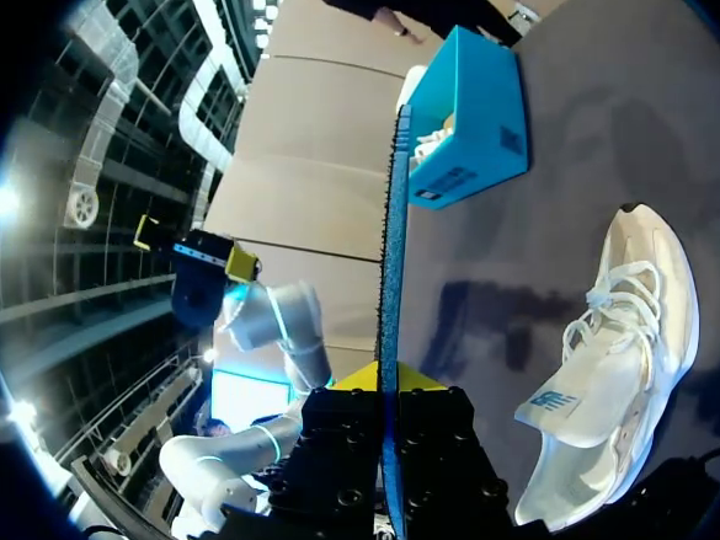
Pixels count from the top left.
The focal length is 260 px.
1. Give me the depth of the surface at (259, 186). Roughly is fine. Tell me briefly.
Somewhere near 161 cm.
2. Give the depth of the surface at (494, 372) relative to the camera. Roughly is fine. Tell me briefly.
34 cm, roughly.
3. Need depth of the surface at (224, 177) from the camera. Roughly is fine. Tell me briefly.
Looks like 158 cm.
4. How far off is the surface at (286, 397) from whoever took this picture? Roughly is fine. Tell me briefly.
That's 181 cm.
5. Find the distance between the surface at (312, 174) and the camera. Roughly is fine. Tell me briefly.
Around 169 cm.
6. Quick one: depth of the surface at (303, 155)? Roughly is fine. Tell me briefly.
Looks like 169 cm.
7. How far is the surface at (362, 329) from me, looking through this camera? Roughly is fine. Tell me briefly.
189 cm or so.
